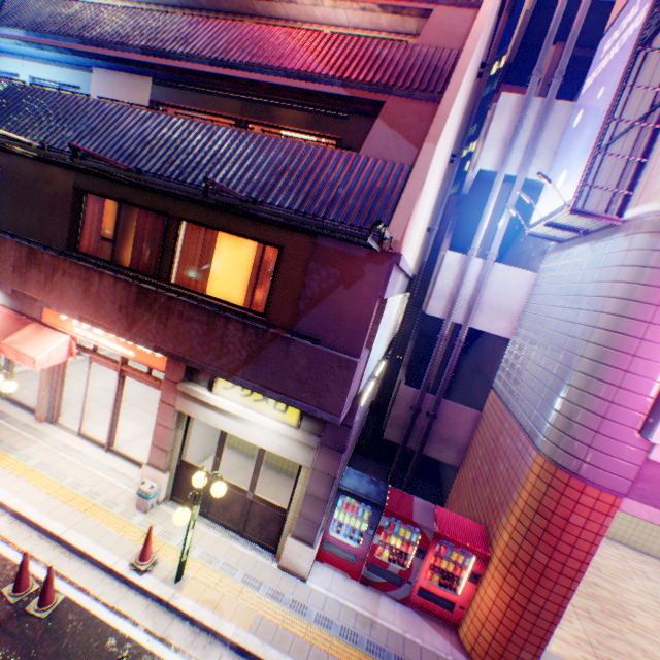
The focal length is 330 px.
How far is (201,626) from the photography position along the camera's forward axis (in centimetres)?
607

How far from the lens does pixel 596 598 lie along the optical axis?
9266mm

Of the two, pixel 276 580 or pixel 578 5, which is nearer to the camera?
pixel 276 580

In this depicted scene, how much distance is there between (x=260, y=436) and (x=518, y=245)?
40.1ft

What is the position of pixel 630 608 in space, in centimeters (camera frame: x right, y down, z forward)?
(843, 782, 925)

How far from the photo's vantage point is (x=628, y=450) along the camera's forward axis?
5.36 meters

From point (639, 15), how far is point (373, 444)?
13893 millimetres

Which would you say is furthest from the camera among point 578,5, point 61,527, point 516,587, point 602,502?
point 578,5

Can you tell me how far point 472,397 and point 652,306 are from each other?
7681 millimetres

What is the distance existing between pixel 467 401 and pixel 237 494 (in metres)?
9.12

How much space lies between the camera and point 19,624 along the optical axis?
17.9ft

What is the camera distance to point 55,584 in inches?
242

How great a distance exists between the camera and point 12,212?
899 cm

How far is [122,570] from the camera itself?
650cm

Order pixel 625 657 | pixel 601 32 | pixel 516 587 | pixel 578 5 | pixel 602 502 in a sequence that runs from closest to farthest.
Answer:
1. pixel 602 502
2. pixel 516 587
3. pixel 625 657
4. pixel 578 5
5. pixel 601 32

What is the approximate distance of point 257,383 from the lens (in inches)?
239

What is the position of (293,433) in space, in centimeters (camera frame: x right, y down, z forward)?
(-77, 217, 691)

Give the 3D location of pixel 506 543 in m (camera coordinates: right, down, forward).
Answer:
(3.48, 4.21, 6.50)

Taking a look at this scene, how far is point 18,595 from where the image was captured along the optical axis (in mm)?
5812

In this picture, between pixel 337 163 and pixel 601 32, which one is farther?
pixel 601 32

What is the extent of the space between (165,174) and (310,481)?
6.80m

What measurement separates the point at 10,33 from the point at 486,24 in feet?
42.1

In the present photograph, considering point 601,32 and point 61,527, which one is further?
point 601,32
